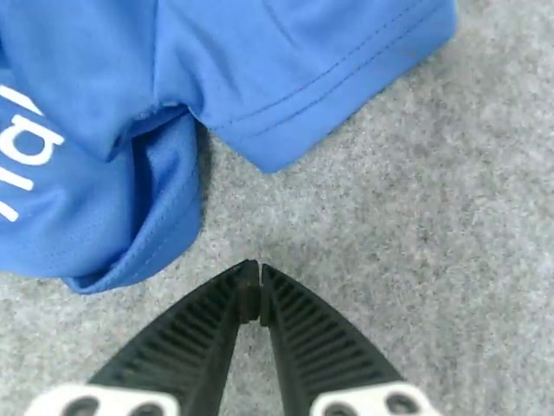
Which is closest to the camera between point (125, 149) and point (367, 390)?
Point (367, 390)
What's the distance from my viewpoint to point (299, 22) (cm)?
13.1 cm
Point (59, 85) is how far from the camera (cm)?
12.1 cm
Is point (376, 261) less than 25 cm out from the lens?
Yes
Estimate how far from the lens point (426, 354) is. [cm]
13.6 cm
